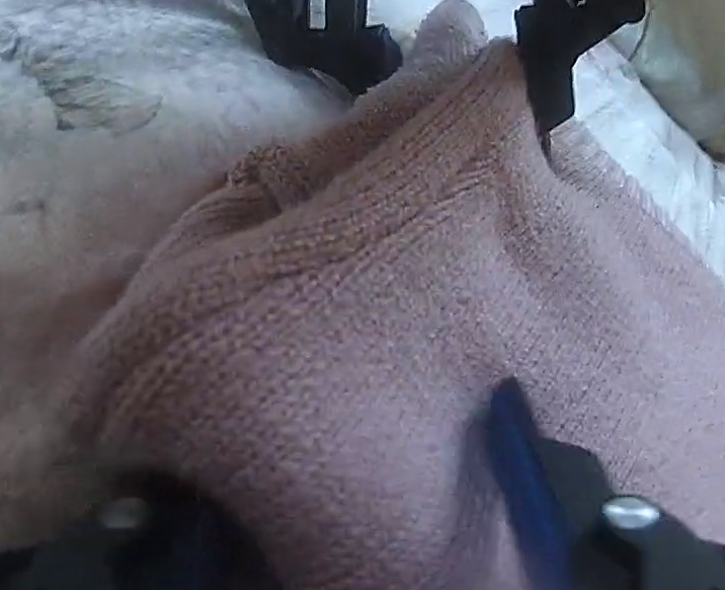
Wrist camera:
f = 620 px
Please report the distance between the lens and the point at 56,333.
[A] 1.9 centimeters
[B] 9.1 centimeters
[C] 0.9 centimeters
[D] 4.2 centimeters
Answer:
[B]
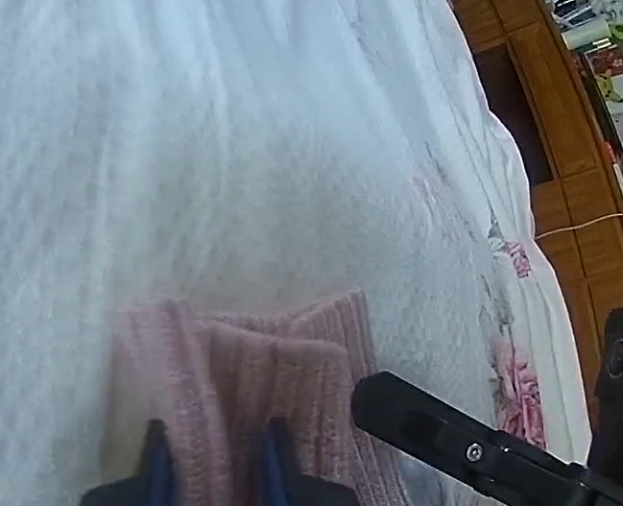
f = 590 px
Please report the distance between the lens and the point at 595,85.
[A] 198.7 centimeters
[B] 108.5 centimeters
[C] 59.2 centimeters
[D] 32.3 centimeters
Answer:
[A]
